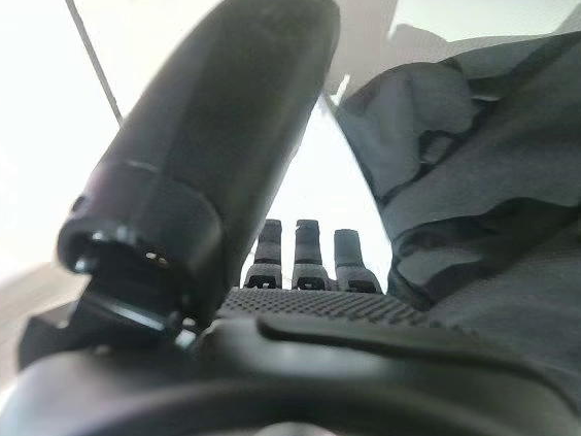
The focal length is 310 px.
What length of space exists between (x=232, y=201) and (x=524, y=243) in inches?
8.84

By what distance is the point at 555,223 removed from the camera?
20.4 cm

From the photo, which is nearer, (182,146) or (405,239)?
(182,146)

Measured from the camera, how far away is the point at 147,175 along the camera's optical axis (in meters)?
0.047

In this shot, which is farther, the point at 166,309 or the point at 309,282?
the point at 309,282

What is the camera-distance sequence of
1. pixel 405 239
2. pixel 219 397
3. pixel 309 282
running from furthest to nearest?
pixel 405 239 > pixel 309 282 > pixel 219 397

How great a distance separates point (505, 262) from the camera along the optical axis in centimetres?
21.9

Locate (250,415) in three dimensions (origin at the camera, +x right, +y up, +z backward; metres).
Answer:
(-0.005, -0.027, -0.043)

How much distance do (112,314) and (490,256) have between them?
239mm

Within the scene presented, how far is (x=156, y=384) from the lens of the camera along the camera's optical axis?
0.141ft

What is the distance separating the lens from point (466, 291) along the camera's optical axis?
23.7 centimetres

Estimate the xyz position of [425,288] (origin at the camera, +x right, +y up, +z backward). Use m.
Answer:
(0.109, -0.057, -0.273)

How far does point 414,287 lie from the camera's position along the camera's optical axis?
11.52 inches

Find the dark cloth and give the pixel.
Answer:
(486, 170)

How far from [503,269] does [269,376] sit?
0.733ft

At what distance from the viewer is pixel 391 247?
1.054 feet

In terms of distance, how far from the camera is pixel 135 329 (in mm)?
48
